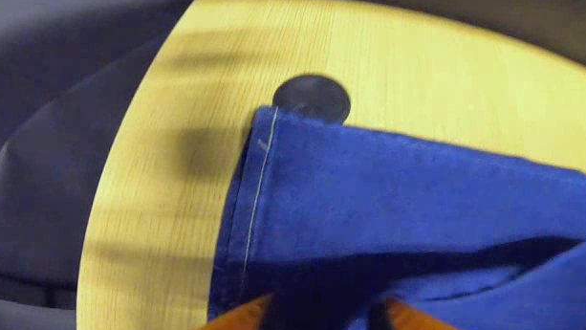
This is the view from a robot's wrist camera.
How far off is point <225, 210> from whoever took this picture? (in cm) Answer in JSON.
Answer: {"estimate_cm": 19.2}
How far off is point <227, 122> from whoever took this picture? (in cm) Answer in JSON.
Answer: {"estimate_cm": 21.6}
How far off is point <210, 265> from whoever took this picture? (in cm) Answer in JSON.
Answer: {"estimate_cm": 18.2}
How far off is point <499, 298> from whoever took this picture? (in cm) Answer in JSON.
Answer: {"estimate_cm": 14.9}
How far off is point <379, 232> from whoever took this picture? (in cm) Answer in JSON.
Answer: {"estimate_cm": 18.0}
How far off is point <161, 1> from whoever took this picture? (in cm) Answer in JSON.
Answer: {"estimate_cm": 24.0}
